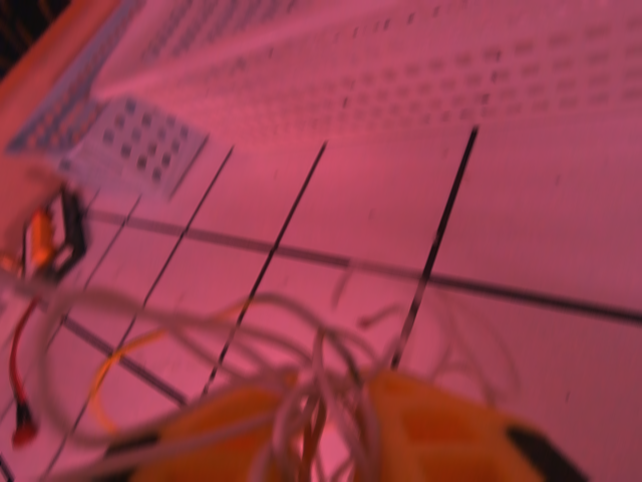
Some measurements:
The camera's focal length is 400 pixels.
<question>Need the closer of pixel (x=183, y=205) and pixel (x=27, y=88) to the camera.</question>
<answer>Pixel (x=183, y=205).</answer>
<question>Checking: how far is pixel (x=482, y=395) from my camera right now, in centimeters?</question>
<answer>14.7 centimetres.</answer>
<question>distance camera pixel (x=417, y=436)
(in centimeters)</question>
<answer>7.1 centimetres.</answer>
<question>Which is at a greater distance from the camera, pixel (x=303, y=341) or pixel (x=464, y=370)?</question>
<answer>Pixel (x=303, y=341).</answer>
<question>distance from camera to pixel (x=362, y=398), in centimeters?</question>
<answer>7.9 centimetres.</answer>
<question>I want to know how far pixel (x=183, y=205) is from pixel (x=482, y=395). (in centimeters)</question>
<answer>26.8 centimetres.</answer>
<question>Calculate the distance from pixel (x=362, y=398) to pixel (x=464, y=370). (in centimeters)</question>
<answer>9.2 centimetres.</answer>
